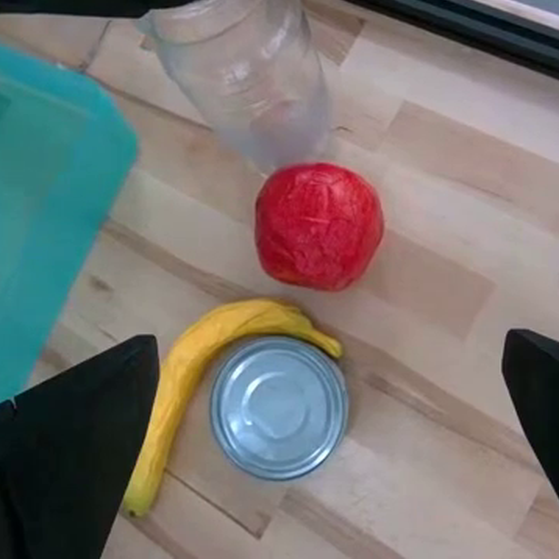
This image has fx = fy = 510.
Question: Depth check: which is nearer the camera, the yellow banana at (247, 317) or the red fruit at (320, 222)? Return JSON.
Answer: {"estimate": "red fruit"}

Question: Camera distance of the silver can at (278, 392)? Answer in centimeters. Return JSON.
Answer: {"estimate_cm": 31.3}

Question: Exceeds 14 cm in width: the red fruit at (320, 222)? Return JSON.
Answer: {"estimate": false}

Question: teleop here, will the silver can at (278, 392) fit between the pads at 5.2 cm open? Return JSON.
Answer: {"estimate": false}

